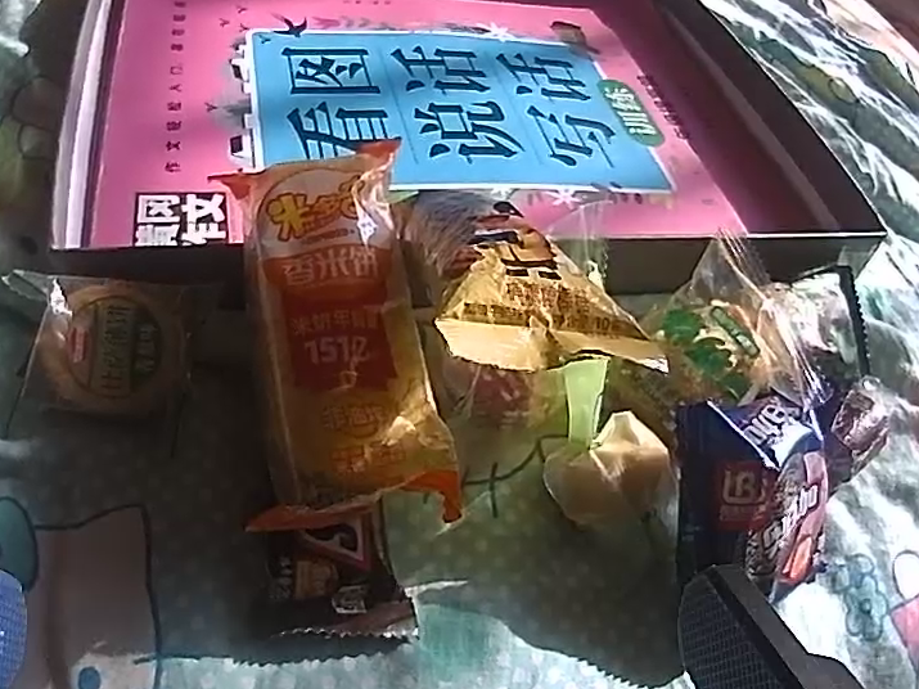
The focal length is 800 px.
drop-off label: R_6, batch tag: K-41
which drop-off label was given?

R_6

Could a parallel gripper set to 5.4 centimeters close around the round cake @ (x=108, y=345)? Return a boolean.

true

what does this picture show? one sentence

A gripper's view of assorted packaged snacks on a patterned cloth in front of a shallow box with a pink Chinese book cover in it.

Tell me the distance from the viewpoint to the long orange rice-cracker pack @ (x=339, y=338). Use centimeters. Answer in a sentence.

It's about 17.8 centimeters away.

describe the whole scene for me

Several wrapped snacks are spread out on a patterned green and white cloth in patchy sunlight. Behind them is an open box or tray with a pink and blue Chinese-titled cover in it. Dark gripper tips poke in at the lower edges.

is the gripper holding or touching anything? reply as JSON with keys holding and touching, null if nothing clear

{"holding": null, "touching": "dark blue snack pack"}

